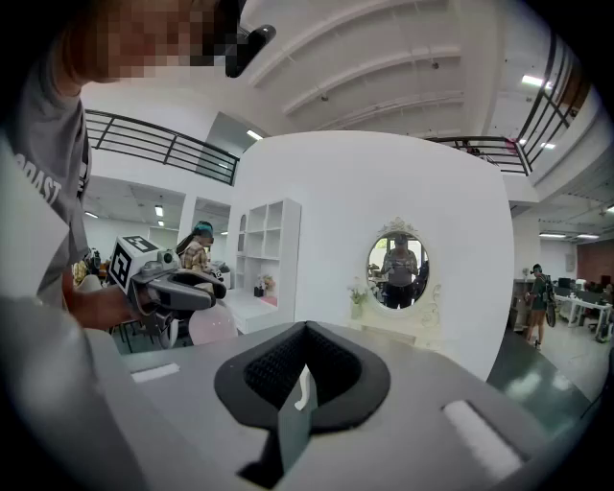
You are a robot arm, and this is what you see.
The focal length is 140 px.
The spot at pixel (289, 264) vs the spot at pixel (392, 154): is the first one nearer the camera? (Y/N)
N
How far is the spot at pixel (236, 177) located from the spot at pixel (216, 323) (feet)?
11.6
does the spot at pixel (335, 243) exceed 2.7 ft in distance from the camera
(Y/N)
Y
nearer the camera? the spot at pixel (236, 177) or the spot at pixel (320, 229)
spot at pixel (320, 229)
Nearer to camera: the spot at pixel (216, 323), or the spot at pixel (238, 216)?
spot at pixel (216, 323)
